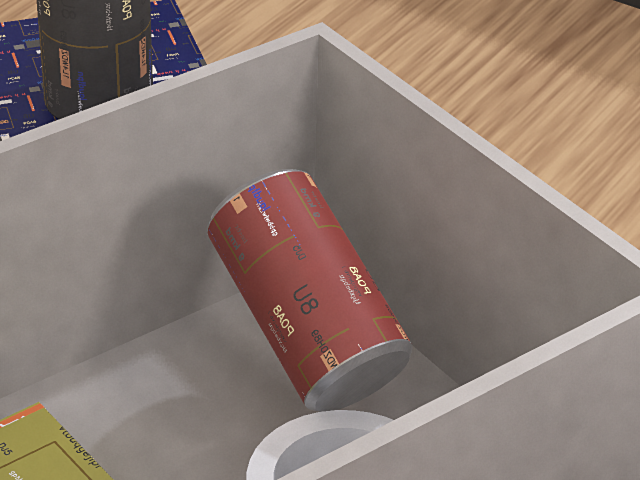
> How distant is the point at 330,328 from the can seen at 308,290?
Approximately 2.4 cm.
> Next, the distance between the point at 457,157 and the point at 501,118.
Approximately 31.7 cm.
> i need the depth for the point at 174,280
Approximately 114.8 cm.
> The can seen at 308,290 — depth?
Approximately 101.6 cm.
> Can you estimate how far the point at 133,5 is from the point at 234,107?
Approximately 17.0 cm.
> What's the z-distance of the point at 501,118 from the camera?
Approximately 135.5 cm.
